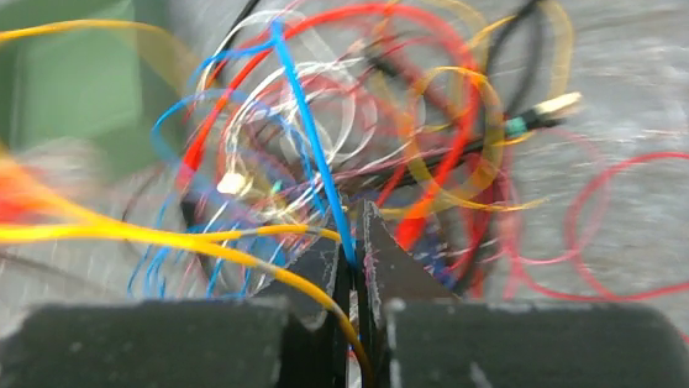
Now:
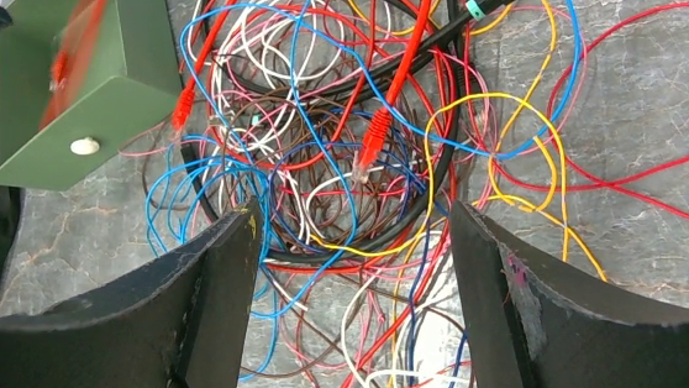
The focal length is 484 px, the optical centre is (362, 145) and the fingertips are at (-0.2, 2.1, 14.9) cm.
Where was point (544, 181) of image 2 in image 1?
[560, 289]
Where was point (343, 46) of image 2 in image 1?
[376, 129]
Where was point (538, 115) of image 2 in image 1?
[559, 229]
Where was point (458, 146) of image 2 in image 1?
[483, 245]
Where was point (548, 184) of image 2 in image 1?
[564, 292]
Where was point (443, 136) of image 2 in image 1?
[475, 236]
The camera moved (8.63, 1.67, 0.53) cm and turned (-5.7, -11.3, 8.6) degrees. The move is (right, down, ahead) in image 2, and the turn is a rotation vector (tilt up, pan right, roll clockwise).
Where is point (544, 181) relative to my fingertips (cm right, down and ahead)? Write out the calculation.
Match in image 1: (560, 289)
Lens distortion: small
With the camera's turn undone = (560, 289) rotated by (5.7, 11.3, -8.6) degrees = (695, 210)
Parallax in x = 695 - 544 = 151 px
Pixels from centre = 695 - 362 = 333 px
Depth = (focal length · move right - pixels from centre · move ahead) / parallax = (484 · 8.63 - 333 · 0.53) / 151 = (4176.92 - 176.49) / 151 = 4000.43 / 151 = 26.5 cm
Right of the camera = (x - centre x) · depth / focal length = (544 - 362) · 26.5 / 484 = 10.0 cm
Down from the camera = (y - centre y) · depth / focal length = (181 - 145) · 26.5 / 484 = 2.0 cm
From the fingertips = (right, down, depth) - fingertips = (10.0, 2.0, 26.5) - (-0.2, 2.1, 14.9) = (10.2, -0.1, 11.6) cm
Between the fingers? no
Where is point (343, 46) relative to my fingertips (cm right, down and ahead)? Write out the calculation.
Match in image 1: (376, 129)
Lens distortion: small
With the camera's turn undone = (376, 129) rotated by (5.7, 11.3, -8.6) degrees = (467, 70)
Parallax in x = 467 - 343 = 124 px
Pixels from centre = 467 - 362 = 105 px
Depth = (focal length · move right - pixels from centre · move ahead) / parallax = (484 · 8.63 - 105 · 0.53) / 124 = (4176.92 - 55.65) / 124 = 4121.27 / 124 = 33.2 cm
Right of the camera = (x - centre x) · depth / focal length = (343 - 362) · 33.2 / 484 = -1.3 cm
Down from the camera = (y - centre y) · depth / focal length = (46 - 145) · 33.2 / 484 = -6.8 cm
From the fingertips = (right, down, depth) - fingertips = (-1.3, -6.8, 33.2) - (-0.2, 2.1, 14.9) = (-1.1, -8.9, 18.3) cm
Between the fingers? no
